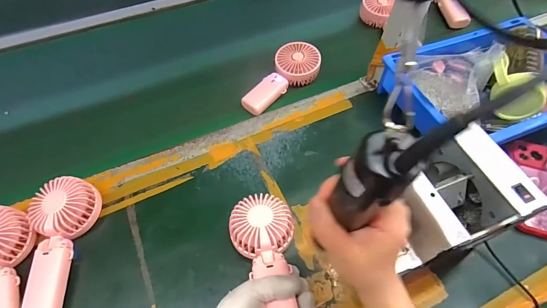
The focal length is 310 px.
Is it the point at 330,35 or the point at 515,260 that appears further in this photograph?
the point at 330,35

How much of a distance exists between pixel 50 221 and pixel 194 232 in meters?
0.190

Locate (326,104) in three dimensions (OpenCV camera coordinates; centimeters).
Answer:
(9.9, -9.2, 58.5)

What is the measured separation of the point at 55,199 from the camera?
0.417 metres

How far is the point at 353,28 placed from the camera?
73.8 centimetres

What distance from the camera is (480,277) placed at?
421mm

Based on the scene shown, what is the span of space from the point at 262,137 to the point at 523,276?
0.420m

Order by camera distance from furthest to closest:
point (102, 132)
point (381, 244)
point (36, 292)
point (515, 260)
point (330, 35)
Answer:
point (330, 35), point (102, 132), point (515, 260), point (36, 292), point (381, 244)

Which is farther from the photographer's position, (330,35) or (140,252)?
(330,35)

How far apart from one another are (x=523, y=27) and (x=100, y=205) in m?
0.768

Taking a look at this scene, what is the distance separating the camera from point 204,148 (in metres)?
0.527

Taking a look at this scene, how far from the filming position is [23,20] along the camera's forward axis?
685 mm

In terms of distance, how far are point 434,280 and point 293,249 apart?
0.191 meters

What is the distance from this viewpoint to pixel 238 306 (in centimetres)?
31.9

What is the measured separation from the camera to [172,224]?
1.482 feet

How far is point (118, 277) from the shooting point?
1.342 ft

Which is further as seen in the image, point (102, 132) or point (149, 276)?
point (102, 132)

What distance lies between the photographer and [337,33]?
0.738 metres

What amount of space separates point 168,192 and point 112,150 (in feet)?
0.643

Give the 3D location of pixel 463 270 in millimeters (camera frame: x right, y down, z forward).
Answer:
(259, 159, 426)

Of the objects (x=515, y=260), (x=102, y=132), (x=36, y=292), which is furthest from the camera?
(x=102, y=132)

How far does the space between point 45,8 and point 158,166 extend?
53.3 cm

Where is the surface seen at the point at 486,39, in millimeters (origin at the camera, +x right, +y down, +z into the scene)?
(314, -170, 471)
